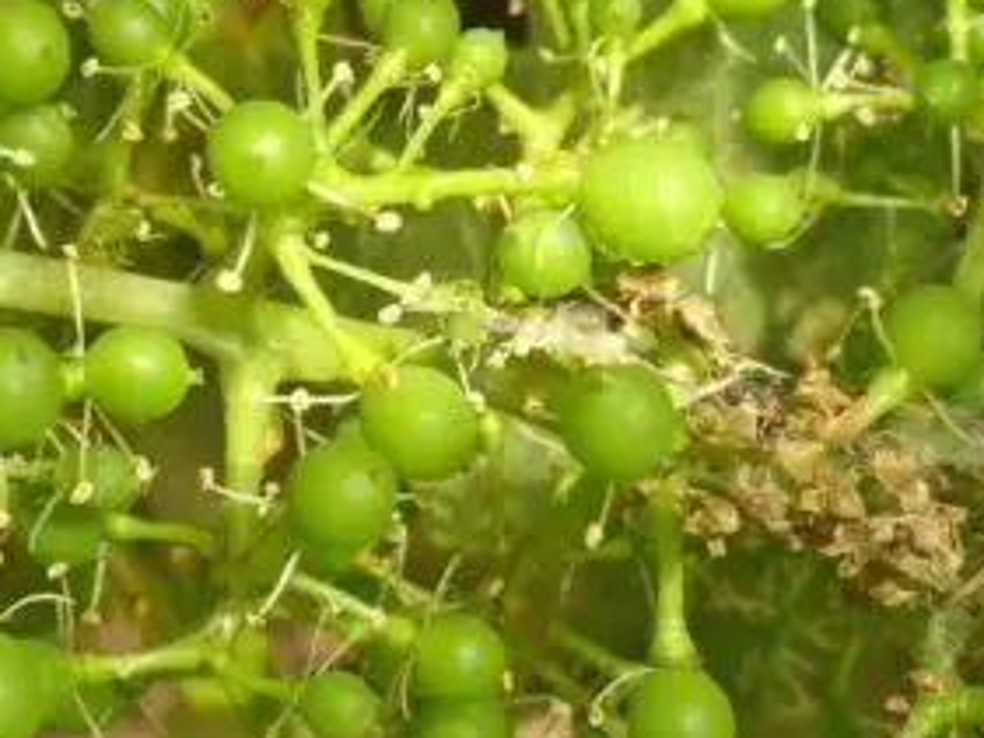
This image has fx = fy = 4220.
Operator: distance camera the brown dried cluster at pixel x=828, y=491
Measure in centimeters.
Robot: 20.1 cm
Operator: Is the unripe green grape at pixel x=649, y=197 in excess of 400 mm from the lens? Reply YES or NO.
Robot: NO
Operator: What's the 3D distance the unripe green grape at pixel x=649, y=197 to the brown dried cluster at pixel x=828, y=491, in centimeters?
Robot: 1.9 cm
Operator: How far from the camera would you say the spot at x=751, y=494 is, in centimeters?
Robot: 20.3 cm
